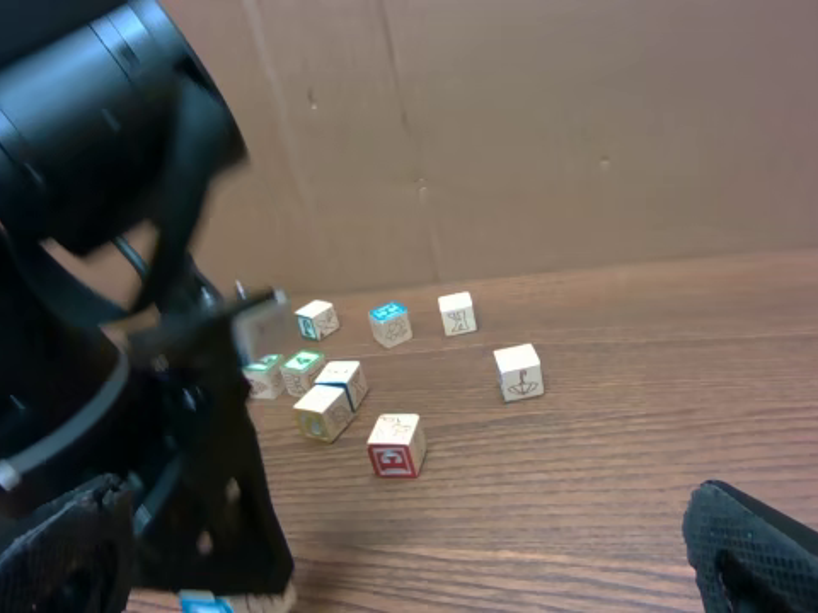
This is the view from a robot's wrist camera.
Relative to the gripper, is the cube at <396, 443> on the left? Answer yes or no.
Yes
How far must the jaws travel forward to reach the level of the cube at <396, 443> in meters?
0.217 meters
